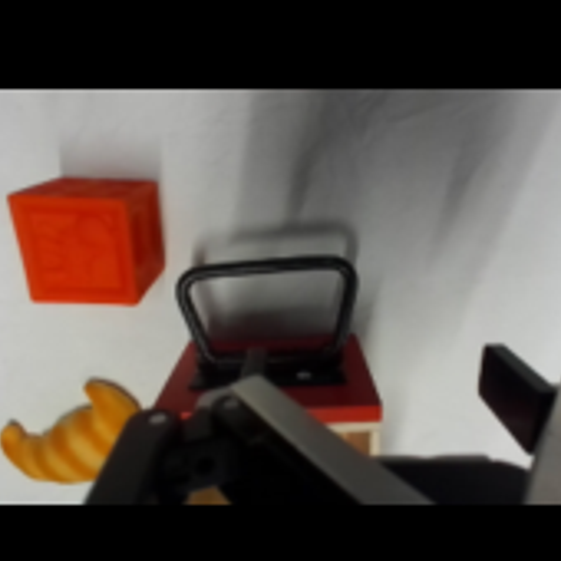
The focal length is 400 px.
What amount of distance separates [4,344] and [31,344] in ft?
0.060

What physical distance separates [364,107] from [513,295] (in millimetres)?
157

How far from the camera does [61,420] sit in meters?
0.298

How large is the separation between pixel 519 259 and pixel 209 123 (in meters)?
0.209

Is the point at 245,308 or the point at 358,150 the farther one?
the point at 245,308

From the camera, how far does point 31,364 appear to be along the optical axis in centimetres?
28.9

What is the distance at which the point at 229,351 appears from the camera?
10.28 inches

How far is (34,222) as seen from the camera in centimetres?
20.0

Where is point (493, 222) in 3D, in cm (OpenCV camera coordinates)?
(13.2, -3.6, 24.5)

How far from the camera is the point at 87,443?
28.7 cm

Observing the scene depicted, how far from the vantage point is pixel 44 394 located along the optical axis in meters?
0.299

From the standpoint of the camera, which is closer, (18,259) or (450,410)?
(18,259)

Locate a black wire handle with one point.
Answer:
(268, 311)

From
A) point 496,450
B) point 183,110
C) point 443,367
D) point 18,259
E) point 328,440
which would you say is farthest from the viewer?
point 496,450

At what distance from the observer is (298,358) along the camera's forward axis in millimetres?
228

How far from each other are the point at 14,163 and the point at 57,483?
0.759 ft

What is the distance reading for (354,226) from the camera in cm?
24.8

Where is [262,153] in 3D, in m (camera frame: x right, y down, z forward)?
(-0.010, -0.073, 0.234)
